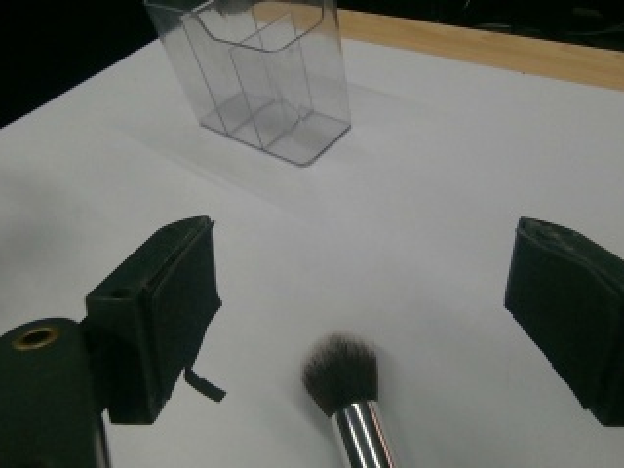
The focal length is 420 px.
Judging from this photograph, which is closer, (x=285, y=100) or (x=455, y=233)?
(x=455, y=233)

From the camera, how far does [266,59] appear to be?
0.243m

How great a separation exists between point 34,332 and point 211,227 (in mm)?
40

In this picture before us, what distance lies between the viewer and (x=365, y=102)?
1.116 feet

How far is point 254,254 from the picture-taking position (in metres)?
0.257

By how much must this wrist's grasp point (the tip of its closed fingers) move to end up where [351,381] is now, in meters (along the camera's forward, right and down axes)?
(0.060, 0.003, 0.051)

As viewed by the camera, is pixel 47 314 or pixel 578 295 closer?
pixel 578 295

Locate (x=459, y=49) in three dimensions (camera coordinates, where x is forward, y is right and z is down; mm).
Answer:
(409, 145, -181)

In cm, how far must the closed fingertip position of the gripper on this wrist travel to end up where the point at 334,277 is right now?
12.4

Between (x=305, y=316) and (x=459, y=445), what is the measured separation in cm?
9.3

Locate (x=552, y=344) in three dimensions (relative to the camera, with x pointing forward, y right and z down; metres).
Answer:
(0.084, 0.049, 0.023)

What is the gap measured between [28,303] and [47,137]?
0.632 feet

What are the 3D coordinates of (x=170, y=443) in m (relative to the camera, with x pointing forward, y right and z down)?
(0.192, -0.064, 0.095)

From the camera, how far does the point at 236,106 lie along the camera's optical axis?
0.994 feet

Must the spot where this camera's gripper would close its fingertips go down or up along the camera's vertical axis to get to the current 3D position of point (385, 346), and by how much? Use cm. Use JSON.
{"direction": "down", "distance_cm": 4.6}

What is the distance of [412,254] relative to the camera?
23.6 cm

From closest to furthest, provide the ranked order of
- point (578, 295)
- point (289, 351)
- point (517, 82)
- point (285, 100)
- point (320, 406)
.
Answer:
point (578, 295) → point (320, 406) → point (289, 351) → point (285, 100) → point (517, 82)

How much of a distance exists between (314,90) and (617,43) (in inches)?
65.36

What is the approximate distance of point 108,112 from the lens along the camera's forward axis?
15.82 inches

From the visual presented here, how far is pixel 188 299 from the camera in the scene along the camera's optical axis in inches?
3.38

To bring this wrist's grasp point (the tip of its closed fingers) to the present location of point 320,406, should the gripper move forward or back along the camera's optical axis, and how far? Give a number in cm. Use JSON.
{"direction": "forward", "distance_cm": 6.5}

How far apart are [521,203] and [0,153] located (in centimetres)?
42.7

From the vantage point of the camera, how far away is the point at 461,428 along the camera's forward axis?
0.569ft

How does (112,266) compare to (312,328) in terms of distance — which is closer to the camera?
(312,328)

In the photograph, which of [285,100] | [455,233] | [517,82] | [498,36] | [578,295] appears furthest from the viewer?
[498,36]

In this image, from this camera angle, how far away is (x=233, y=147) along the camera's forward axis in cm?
33.3

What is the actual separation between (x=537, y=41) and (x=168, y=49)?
33.3cm
